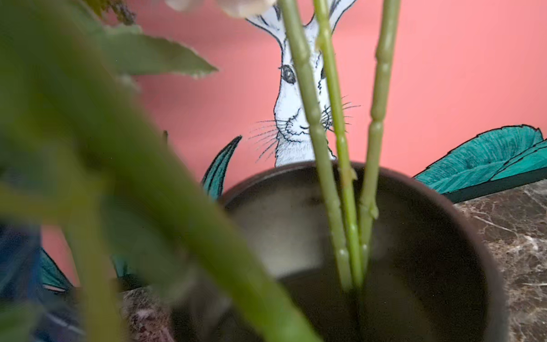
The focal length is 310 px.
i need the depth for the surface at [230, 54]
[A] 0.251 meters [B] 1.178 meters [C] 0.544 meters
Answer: [A] 0.251 meters
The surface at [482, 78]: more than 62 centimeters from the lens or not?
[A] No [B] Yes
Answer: [A] No
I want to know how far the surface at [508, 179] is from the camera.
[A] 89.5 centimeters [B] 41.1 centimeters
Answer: [B] 41.1 centimeters
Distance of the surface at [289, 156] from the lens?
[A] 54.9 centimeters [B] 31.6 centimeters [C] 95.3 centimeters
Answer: [B] 31.6 centimeters
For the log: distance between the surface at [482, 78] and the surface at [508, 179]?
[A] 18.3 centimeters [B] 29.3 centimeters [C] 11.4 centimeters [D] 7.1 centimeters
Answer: [A] 18.3 centimeters
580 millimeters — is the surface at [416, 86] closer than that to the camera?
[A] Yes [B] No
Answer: [A] Yes
